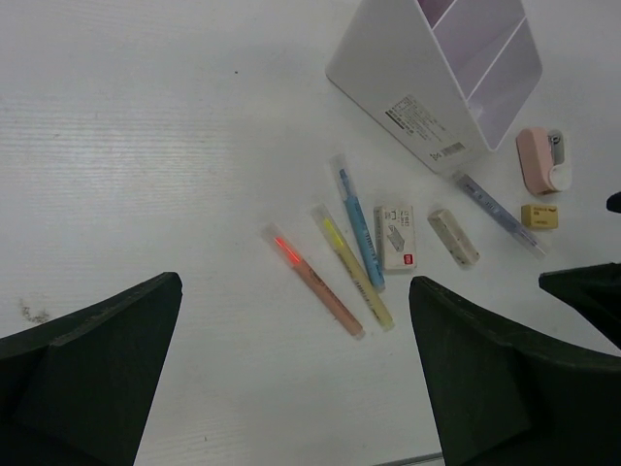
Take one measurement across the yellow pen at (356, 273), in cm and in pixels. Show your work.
Real span ~ 11.8 cm
Edges: (316, 208), (390, 328)
Span in pixels = sqrt((390 - 316)**2 + (328 - 208)**2) = 141 px
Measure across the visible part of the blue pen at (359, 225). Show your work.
Real span ~ 11.8 cm
Edges: (336, 157), (381, 290)
Span in pixels = sqrt((381 - 336)**2 + (290 - 157)**2) = 140 px
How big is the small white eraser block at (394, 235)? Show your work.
Real span ~ 5.3 cm
Edges: (393, 206), (397, 270)
Span in pixels = sqrt((397 - 393)**2 + (270 - 206)**2) = 64 px
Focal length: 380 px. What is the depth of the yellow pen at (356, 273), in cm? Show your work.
Depth = focal length * real span / span in pixels = 380 * 11.8 / 141 = 31.8 cm
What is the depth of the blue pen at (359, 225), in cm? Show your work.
Depth = focal length * real span / span in pixels = 380 * 11.8 / 140 = 32.0 cm
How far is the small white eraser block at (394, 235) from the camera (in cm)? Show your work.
Depth = focal length * real span / span in pixels = 380 * 5.3 / 64 = 31.5 cm
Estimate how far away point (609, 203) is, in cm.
30.1
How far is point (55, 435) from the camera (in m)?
0.077
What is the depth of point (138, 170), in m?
0.282
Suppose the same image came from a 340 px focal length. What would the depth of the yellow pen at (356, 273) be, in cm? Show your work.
Depth = focal length * real span / span in pixels = 340 * 11.8 / 141 = 28.5 cm
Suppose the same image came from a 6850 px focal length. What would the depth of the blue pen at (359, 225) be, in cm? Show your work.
Depth = focal length * real span / span in pixels = 6850 * 11.8 / 140 = 577.4 cm
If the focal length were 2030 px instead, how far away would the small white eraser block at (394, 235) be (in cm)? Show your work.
Depth = focal length * real span / span in pixels = 2030 * 5.3 / 64 = 168.1 cm
